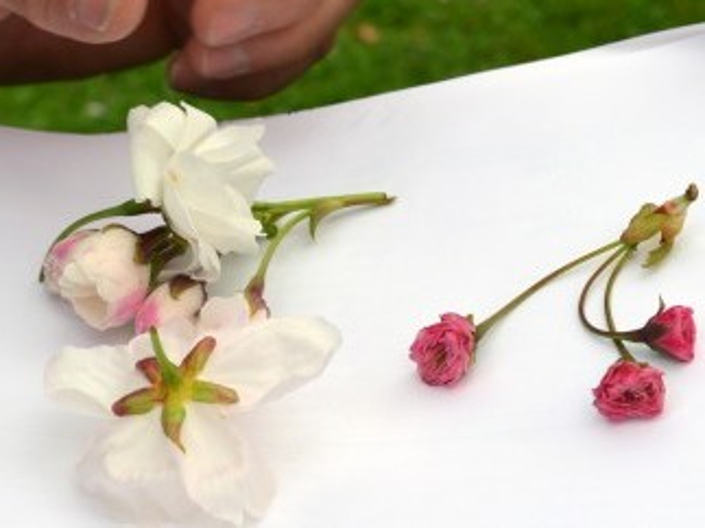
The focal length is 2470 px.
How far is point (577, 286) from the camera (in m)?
0.52
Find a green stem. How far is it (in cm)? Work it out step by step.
Location: (540, 286)
Endpoints: (476, 330), (618, 241)
Span in the image = √((618 - 476)² + (330 - 241)²) = 168 px
True span ≈ 3.5 cm
Distance = focal length × true span / span in the image = 2470 × 3.5 / 168 = 51.5 cm
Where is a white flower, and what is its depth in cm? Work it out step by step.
Location: (199, 177)
Endpoints: (153, 108), (247, 252)
Span in the image = √((247 - 153)² + (252 - 108)²) = 172 px
True span ≈ 3.7 cm
Distance = focal length × true span / span in the image = 2470 × 3.7 / 172 = 53.1 cm
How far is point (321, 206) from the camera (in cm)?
55.6
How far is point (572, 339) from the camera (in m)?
0.51
